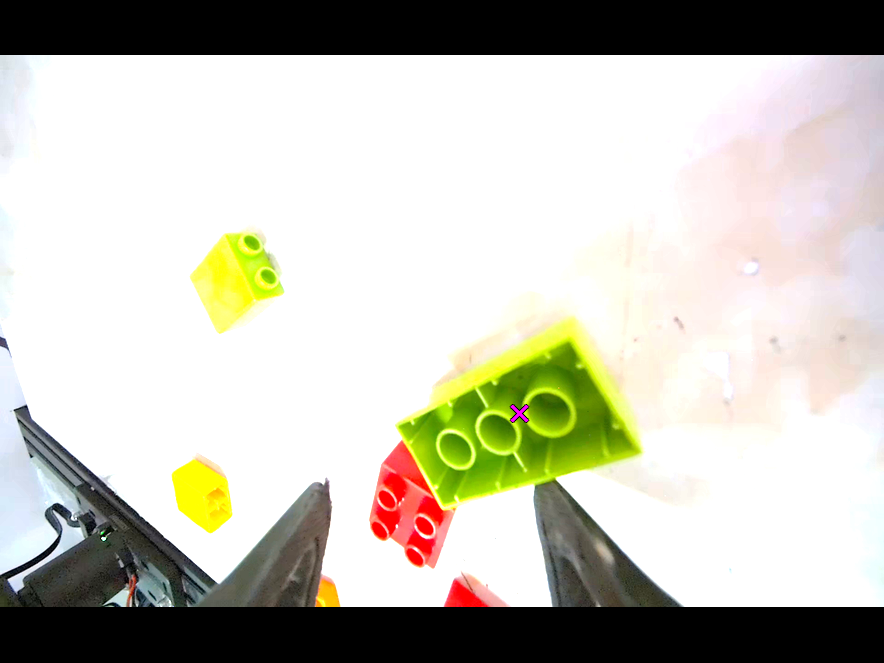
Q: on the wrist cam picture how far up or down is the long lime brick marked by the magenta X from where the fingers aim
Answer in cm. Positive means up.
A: 2.8
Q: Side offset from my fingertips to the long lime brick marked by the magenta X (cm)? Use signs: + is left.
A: -2.4
